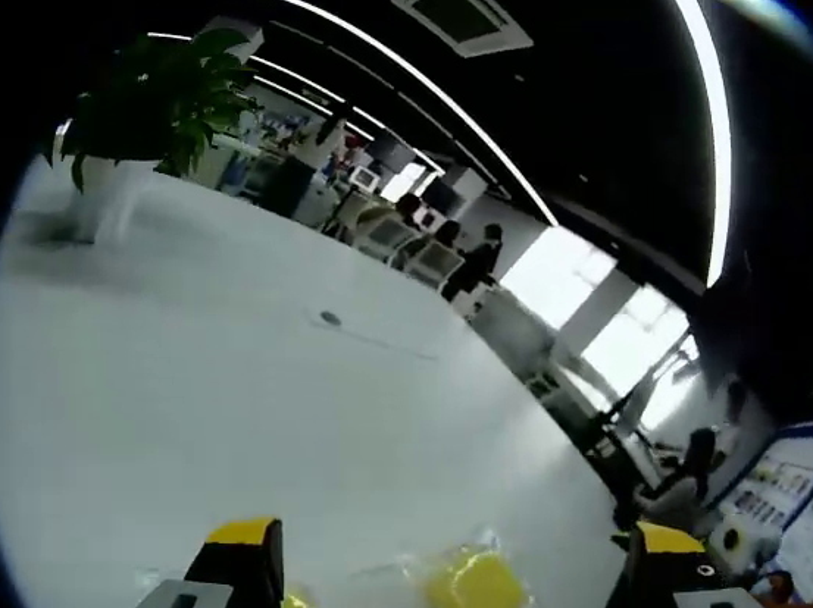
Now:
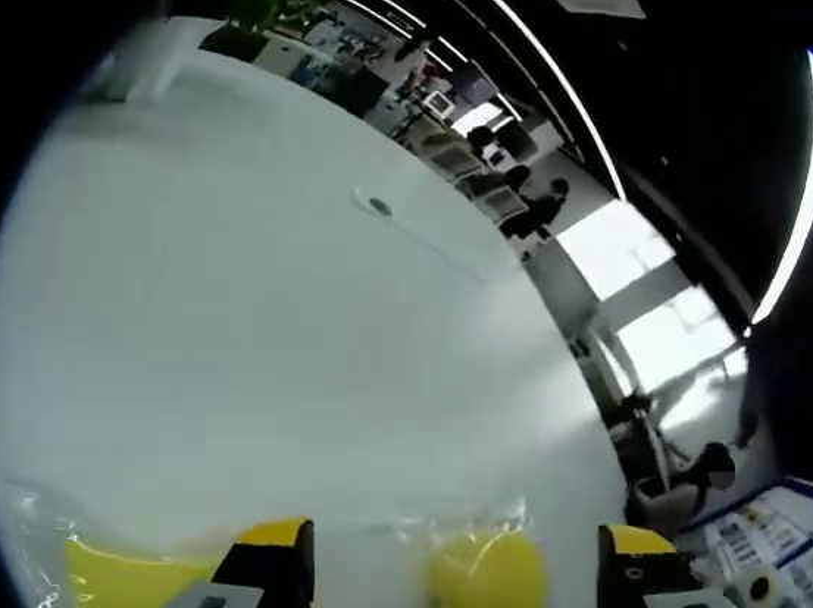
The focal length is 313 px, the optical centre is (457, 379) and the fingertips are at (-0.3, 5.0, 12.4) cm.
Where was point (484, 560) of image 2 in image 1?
[463, 577]
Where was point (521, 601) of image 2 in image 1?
[501, 601]
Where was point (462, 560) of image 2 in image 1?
[446, 580]
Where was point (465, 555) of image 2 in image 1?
[448, 576]
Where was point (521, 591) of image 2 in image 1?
[499, 594]
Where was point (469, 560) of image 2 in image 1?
[451, 579]
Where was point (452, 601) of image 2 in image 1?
out of view
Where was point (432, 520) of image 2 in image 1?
[423, 556]
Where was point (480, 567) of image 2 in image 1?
[460, 583]
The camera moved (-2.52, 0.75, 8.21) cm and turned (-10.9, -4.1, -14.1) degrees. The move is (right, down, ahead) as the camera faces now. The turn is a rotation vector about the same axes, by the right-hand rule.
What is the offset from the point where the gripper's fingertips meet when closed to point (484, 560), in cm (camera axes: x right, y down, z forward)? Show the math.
Match in image 1: (463, 577)
Lens distortion: too large to triangulate
Depth by eye ~ 15.9 cm
Right of the camera ~ 1.6 cm
Down from the camera ~ 10.5 cm
Offset = (right, down, depth) - fingertips = (1.6, 10.5, 15.9) - (-0.3, 5.0, 12.4) = (1.9, 5.5, 3.5) cm
If I closed now, would that point be between the fingertips? no
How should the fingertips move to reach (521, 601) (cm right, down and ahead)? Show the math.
Match in image 1: (501, 601)
Lens distortion: too large to triangulate
Depth by eye ~ 15.6 cm
Right of the camera ~ 4.0 cm
Down from the camera ~ 13.8 cm
Offset = (right, down, depth) - fingertips = (4.0, 13.8, 15.6) - (-0.3, 5.0, 12.4) = (4.3, 8.8, 3.2) cm
If I closed now, would that point be between the fingertips? no
